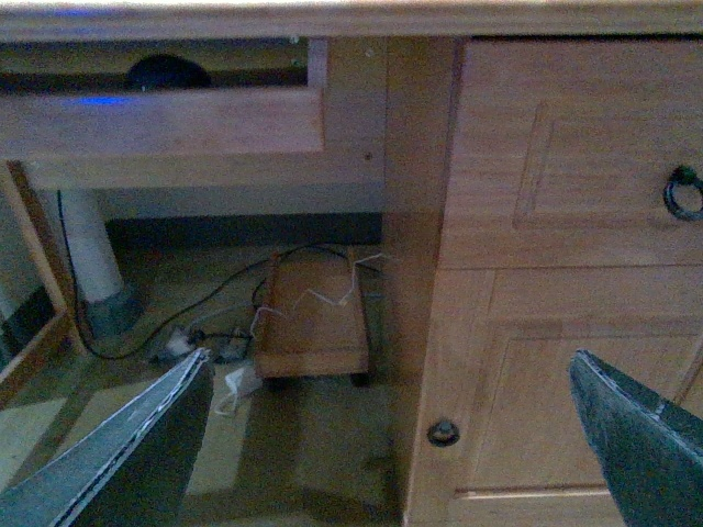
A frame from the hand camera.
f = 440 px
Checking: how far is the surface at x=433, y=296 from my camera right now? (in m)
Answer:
0.431m.
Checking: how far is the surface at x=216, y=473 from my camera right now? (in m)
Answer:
0.848m.
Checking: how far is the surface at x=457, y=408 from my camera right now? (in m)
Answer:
0.523m.
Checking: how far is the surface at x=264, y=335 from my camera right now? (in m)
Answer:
1.101m.
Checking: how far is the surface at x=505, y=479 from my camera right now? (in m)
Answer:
0.599m.
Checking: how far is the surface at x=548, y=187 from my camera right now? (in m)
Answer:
0.370m.
